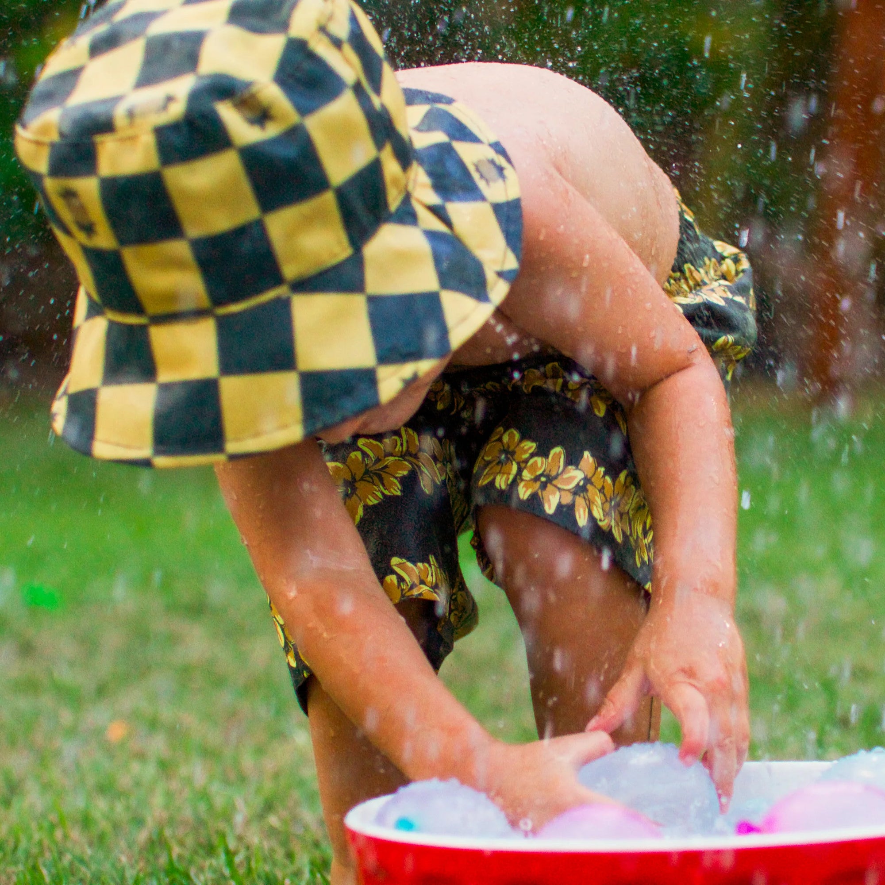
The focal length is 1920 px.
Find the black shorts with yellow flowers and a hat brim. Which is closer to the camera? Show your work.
Black shorts with yellow flowers: pixel (518, 456), depth ≈ 134.1 cm
Hat brim: pixel (310, 323), depth ≈ 100.4 cm
Depths: 100.4 < 134.1
Closer to the camera: hat brim
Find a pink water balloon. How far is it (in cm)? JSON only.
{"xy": [599, 824], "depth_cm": 100.2}
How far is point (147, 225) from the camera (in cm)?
98.1
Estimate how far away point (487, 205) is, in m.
1.09
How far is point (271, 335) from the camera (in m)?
1.00
